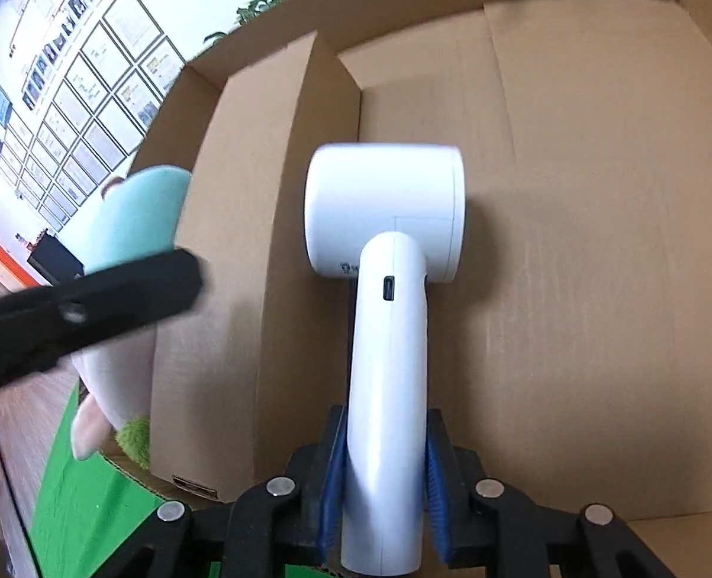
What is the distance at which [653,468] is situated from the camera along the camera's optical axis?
95 millimetres

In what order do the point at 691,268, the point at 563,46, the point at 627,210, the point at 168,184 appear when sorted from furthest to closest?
the point at 168,184
the point at 563,46
the point at 627,210
the point at 691,268

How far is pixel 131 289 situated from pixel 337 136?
147mm

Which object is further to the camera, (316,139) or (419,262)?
(316,139)

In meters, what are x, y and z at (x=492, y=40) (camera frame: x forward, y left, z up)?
(0.194, -0.089, 0.175)

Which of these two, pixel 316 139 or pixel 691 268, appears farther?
pixel 316 139

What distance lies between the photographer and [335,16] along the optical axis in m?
0.253

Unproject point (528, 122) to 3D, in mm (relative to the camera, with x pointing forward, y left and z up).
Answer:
(166, -91, 93)

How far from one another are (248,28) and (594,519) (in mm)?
398

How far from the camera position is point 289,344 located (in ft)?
0.485

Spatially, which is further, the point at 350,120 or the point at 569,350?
the point at 350,120

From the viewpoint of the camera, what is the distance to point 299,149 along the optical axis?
17.3cm

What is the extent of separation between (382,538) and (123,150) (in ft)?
7.202

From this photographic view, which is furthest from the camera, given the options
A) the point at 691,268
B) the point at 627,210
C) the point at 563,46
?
the point at 563,46

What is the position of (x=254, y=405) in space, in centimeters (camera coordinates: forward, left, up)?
(12.8, 3.9, -4.3)

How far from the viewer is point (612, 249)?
128 millimetres

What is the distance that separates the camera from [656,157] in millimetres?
124

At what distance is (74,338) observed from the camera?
9.0cm

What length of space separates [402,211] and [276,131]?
90mm

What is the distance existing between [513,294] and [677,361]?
0.080m

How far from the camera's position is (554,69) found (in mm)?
165

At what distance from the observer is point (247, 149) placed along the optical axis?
7.04 inches

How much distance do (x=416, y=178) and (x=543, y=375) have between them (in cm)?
9.4
